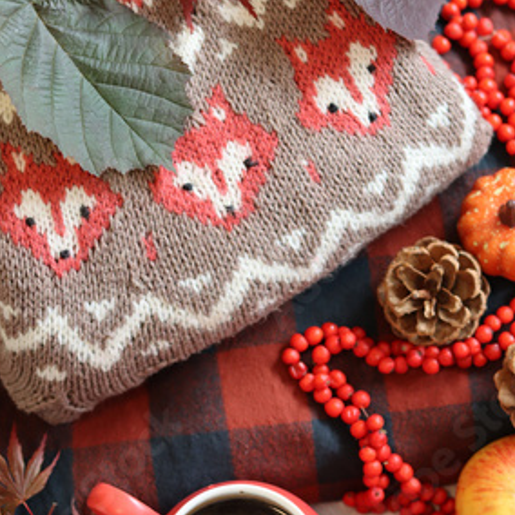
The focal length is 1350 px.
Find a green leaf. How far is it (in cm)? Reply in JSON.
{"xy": [86, 71], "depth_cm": 61.7}
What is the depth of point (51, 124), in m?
0.611
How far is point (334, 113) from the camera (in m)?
0.649
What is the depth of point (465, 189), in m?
0.694
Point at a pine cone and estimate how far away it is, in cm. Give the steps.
Pixel: (434, 292)
Edges: (387, 320), (479, 267)
Span in pixels = √((479 − 387)² + (320 − 267)²) = 106 px
Actual span ≈ 5.2 cm
Distance from the camera = focal length × actual span ÷ span in pixels = 1350 × 5.2 ÷ 106 = 66.2 cm
